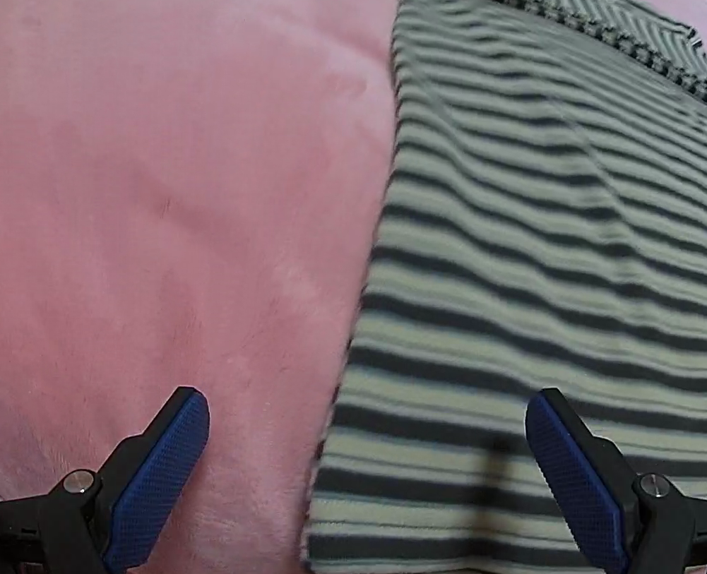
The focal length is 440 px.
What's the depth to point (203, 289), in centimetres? 15.4 cm
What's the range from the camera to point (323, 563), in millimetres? 113 mm
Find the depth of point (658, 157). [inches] 8.4 in
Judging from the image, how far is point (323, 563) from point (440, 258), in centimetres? 11.5 cm
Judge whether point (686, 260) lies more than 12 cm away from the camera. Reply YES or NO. YES
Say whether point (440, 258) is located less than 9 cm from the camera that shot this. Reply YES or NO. NO
